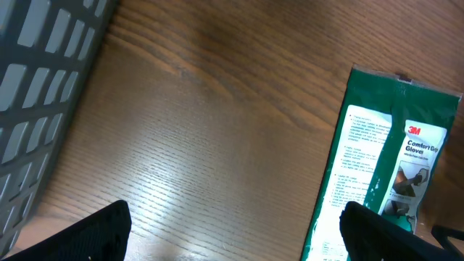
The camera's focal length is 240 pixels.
<question>Is the packet at (396,115) right of the gripper or left of it?
Options: right | left</question>
<answer>right</answer>
<question>What distance along the pointing axis separates the jaws from the packet at (396,115)?
Options: 7.1 in | 10.3 in | 14.9 in | 21.7 in</question>
<answer>7.1 in</answer>
